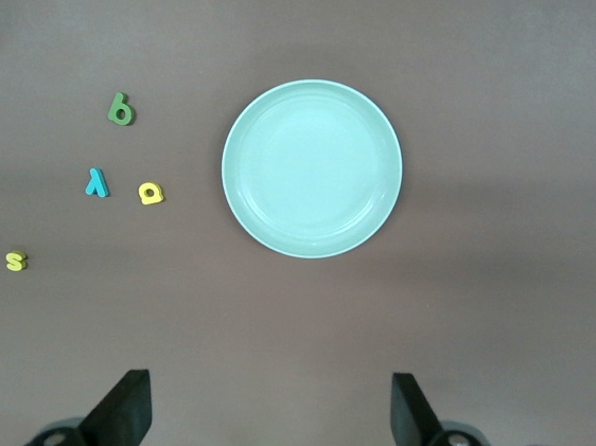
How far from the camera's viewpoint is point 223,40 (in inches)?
17.36

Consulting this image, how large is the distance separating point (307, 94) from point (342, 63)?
0.051 meters

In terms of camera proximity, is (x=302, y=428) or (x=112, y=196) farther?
(x=302, y=428)

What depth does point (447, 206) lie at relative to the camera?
19.09 inches

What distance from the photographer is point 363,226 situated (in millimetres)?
480

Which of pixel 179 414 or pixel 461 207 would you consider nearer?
pixel 461 207

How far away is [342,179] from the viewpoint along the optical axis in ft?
1.561

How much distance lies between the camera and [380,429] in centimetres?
58.2

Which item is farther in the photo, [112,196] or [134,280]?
[134,280]

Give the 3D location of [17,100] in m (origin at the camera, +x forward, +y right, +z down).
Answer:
(0.465, -0.317, -0.139)

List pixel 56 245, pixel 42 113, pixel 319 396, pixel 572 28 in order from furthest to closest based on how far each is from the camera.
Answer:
pixel 319 396 > pixel 56 245 > pixel 42 113 > pixel 572 28

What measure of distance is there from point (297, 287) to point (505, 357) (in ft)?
0.973

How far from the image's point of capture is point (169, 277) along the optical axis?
0.523m

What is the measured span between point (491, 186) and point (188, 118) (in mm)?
358

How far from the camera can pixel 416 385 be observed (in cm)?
13.1

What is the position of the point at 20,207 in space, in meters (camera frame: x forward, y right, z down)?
(0.502, -0.340, -0.019)

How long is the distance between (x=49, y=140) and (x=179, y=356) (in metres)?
0.317

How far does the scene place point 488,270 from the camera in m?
0.506

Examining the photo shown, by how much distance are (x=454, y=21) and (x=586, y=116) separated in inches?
7.23

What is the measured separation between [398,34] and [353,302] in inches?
12.46

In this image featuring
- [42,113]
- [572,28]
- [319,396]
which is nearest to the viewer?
[572,28]

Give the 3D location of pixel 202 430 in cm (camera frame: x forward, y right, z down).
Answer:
(59.2, -14.1, 30.5)

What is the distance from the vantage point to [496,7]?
1.391 ft
